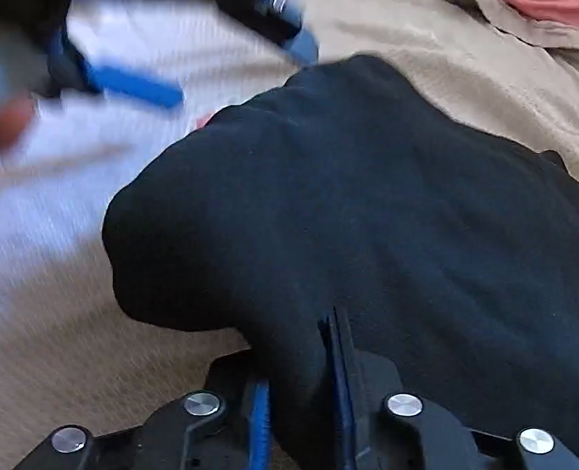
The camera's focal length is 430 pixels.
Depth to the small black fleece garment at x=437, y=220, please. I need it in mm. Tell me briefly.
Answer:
The small black fleece garment at x=437, y=220 appears at a camera distance of 177 mm.
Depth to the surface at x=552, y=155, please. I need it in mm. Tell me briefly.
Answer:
The surface at x=552, y=155 appears at a camera distance of 235 mm.
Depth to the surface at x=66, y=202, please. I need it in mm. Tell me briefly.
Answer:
The surface at x=66, y=202 appears at a camera distance of 190 mm.
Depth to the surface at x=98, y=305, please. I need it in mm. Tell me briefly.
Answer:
The surface at x=98, y=305 appears at a camera distance of 159 mm.
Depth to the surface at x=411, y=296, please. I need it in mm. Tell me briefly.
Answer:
The surface at x=411, y=296 appears at a camera distance of 151 mm.
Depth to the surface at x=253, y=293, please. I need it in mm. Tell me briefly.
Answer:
The surface at x=253, y=293 appears at a camera distance of 107 mm.
